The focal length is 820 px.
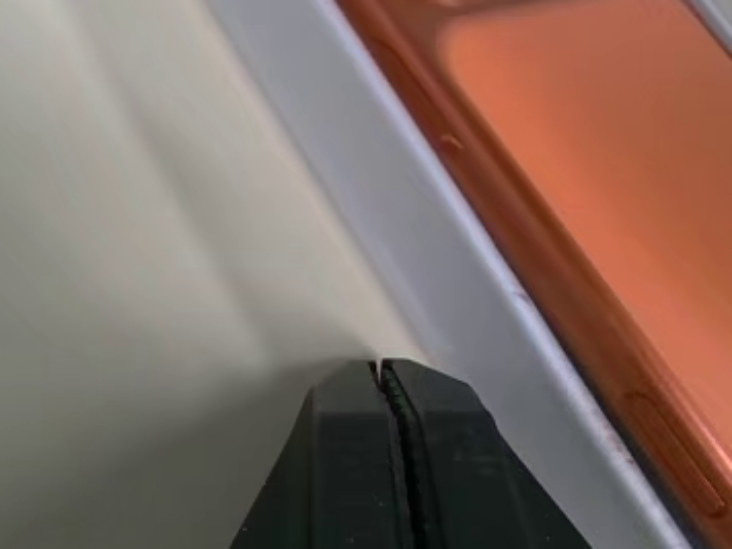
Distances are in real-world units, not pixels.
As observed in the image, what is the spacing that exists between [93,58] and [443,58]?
0.152 feet

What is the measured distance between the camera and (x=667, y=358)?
0.097 m

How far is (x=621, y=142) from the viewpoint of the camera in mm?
116

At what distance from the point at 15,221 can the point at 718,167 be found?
3.91 inches

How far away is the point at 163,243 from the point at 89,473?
3.1cm

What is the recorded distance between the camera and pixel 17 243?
0.089 metres

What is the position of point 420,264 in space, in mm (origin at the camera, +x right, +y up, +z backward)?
(7, 1, -106)

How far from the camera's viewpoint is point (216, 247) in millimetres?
103

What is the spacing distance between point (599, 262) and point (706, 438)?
0.078 ft

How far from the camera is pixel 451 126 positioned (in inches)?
4.06

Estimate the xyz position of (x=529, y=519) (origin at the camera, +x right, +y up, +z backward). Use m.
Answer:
(0.013, -0.020, -0.067)

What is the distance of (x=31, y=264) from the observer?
89mm

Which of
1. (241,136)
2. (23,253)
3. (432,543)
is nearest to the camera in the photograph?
(432,543)

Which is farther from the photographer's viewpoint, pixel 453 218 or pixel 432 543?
pixel 453 218

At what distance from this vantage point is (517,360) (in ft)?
0.328

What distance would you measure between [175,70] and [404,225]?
39 millimetres

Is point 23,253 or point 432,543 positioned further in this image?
point 23,253

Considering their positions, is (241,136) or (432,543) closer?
(432,543)

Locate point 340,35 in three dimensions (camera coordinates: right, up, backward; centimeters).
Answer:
(-0.3, 3.0, -10.5)

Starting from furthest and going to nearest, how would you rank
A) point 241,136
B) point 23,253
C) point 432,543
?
point 241,136 → point 23,253 → point 432,543

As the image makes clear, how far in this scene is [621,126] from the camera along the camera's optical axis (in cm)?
11.8

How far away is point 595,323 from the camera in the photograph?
98 millimetres

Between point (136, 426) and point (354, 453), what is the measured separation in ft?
0.094
